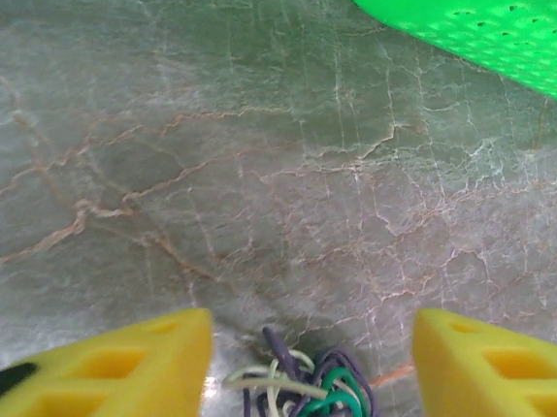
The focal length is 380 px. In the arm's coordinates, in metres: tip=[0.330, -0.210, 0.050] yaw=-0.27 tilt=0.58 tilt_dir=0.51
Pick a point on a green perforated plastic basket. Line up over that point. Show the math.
Green perforated plastic basket: at (534, 16)
Where the gripper would land: (264, 284)
Offset right in the image ≈ 0.045 m
Offset up in the image ≈ 0.071 m
Image right, in the arm's axes = (cos(yaw), sin(yaw)) = (cos(-0.27), sin(-0.27)) = (0.964, -0.267)
Image up, in the arm's axes = (-sin(yaw), cos(yaw)) = (0.267, 0.964)
Move = offset right × image right + offset up × image up = 0.045 × (0.964, -0.267) + 0.071 × (0.267, 0.964) = (0.062, 0.056) m
Target = tip + move = (0.330, -0.210) + (0.062, 0.056) = (0.392, -0.154) m
Distance to move = √(0.062² + 0.056²) = 0.084 m
Already lined up (within 0.02 m)? 0.084 ≥ 0.02, so no
